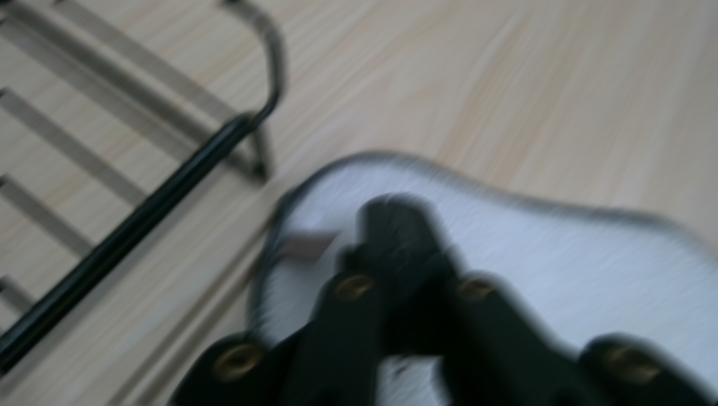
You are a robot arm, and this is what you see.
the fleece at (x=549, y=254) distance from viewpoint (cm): 13
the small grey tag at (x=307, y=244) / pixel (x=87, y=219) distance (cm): 8
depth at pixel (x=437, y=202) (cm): 13
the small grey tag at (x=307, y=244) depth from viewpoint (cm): 12
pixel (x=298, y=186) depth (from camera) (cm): 14
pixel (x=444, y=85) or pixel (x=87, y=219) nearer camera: pixel (x=87, y=219)
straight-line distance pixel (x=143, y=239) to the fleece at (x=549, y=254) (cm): 14
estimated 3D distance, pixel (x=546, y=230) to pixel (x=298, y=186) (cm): 10
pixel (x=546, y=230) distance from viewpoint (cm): 14
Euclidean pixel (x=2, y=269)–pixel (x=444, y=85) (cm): 18
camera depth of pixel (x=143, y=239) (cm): 13
